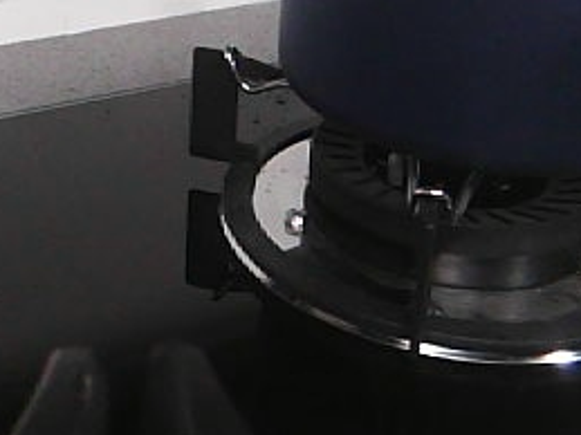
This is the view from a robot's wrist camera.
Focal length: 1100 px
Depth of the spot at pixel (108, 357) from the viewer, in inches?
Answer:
14.7 inches.
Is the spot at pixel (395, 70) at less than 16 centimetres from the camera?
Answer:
No.
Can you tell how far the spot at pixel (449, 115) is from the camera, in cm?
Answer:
34.8 centimetres.
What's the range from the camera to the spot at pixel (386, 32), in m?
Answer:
0.344 metres.
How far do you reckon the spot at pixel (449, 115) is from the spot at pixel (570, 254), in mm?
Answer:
81 millimetres.
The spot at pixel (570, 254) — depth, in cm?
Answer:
39.9 centimetres.
